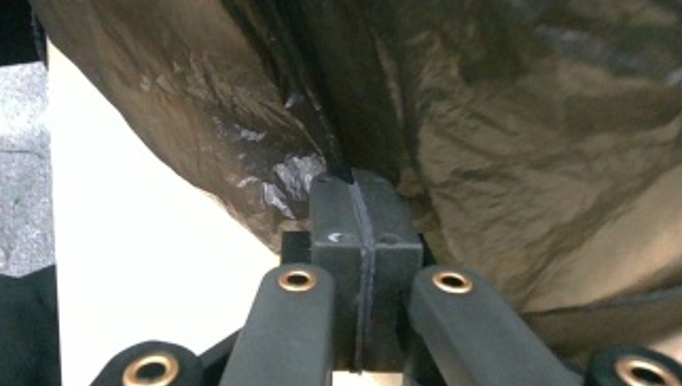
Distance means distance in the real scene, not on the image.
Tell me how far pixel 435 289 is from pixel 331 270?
18 millimetres

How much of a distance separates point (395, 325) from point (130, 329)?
13.9 cm

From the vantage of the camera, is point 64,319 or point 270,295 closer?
point 270,295

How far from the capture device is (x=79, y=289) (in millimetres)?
193

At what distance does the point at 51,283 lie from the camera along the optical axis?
1.022 ft

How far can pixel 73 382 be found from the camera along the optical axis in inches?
6.71

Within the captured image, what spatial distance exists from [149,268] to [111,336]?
0.104 feet

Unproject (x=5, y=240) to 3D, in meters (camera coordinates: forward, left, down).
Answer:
(0.987, 0.766, 0.110)

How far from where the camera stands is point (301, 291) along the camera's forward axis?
6.9cm

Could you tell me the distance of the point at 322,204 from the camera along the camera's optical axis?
3.70 inches

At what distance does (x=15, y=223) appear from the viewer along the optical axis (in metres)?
1.02

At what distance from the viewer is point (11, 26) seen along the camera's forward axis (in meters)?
1.03

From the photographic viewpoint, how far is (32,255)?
0.97m

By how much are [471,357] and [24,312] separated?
1.068 feet

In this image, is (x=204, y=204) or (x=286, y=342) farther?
(x=204, y=204)

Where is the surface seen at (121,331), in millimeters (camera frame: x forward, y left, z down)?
(182, 89, 56)

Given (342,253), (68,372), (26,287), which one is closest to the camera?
(342,253)

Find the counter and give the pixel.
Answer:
[138,278]

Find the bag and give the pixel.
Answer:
[490,77]
